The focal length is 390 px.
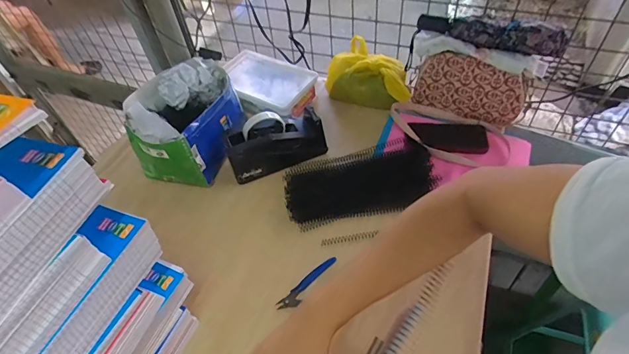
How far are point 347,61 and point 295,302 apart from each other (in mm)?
555

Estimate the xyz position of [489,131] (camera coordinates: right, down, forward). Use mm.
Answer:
(383, -99, 845)

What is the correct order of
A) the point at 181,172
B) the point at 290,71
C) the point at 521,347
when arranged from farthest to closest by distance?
the point at 521,347, the point at 290,71, the point at 181,172

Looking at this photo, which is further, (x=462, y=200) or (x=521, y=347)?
(x=521, y=347)

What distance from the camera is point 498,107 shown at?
84.3 centimetres

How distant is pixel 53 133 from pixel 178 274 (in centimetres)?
193.9

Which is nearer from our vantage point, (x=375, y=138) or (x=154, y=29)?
(x=375, y=138)

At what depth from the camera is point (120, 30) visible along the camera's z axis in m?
1.180

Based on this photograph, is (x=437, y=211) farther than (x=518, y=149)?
No

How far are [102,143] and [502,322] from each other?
1.954m

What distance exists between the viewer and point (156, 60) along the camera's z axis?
3.848 feet

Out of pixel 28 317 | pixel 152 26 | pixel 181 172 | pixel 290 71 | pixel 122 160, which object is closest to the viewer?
pixel 28 317

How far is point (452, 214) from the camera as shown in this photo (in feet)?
1.225

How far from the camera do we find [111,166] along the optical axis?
2.873 ft

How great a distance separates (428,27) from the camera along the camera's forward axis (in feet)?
2.735

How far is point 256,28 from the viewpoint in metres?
1.038

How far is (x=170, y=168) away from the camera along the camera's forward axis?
2.568ft

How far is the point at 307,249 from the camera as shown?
696 millimetres

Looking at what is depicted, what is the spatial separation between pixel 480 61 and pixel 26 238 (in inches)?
31.14

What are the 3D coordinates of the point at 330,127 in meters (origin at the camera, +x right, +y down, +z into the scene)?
(0.041, -0.125, 0.978)

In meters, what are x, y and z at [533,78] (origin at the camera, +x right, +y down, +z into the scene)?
(0.475, -0.213, 0.840)

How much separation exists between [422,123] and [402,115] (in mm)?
49

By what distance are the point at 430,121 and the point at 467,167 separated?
15.7 centimetres
